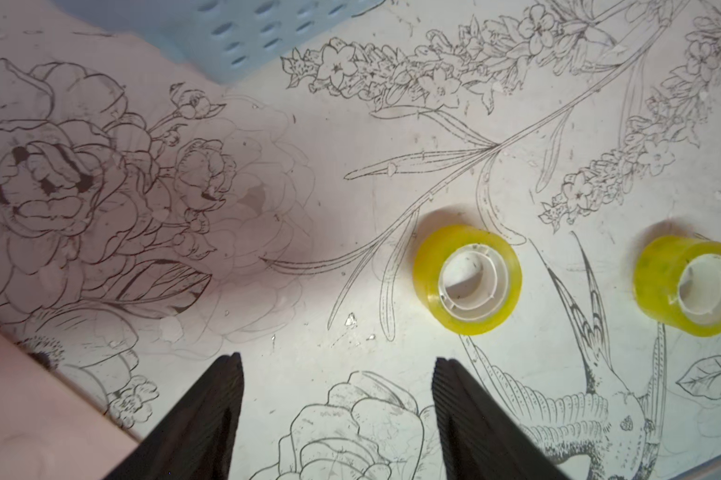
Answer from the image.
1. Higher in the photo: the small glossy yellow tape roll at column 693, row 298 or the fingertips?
The small glossy yellow tape roll at column 693, row 298.
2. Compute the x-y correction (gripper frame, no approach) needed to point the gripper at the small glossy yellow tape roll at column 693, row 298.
Right 19.8 centimetres / down 3.9 centimetres.
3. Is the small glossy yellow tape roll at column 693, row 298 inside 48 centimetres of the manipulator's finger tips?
Yes.
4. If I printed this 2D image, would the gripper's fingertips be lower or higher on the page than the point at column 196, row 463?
Higher.
